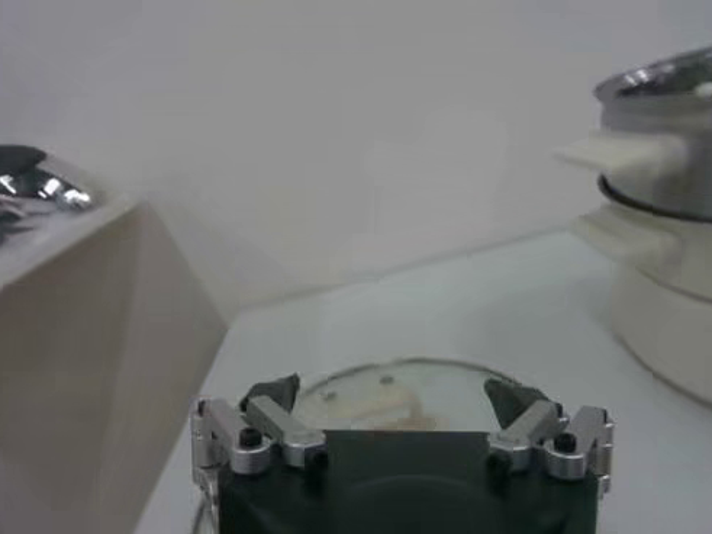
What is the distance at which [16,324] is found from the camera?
71.5 cm

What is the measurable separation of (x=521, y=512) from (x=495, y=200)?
1.888 feet

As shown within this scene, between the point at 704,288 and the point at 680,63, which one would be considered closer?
the point at 704,288

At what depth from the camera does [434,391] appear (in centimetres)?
42.2

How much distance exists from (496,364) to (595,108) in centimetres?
39.1

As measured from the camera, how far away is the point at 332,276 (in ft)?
2.28

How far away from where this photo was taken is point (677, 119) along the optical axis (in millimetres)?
262

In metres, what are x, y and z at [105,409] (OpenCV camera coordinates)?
(-0.397, 0.227, 0.769)

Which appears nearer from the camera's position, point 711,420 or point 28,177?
point 711,420

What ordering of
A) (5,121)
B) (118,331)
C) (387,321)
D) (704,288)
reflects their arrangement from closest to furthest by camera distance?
(704,288) < (387,321) < (5,121) < (118,331)

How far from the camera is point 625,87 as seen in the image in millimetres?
384

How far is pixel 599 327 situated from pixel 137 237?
0.59 m

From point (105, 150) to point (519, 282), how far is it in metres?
0.55

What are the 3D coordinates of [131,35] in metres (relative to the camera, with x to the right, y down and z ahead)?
(-0.269, -0.278, 0.582)

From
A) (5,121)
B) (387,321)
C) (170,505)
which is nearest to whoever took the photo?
(170,505)

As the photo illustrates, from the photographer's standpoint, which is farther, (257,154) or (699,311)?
(257,154)

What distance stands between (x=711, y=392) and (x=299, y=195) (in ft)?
1.64

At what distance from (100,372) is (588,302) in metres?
0.70

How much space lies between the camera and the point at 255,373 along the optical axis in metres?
0.53

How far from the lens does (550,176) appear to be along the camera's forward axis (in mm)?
644

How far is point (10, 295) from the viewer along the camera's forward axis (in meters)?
0.70

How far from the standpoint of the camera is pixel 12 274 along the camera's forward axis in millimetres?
421

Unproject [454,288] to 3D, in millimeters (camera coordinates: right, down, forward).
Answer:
(124, 26, 595)
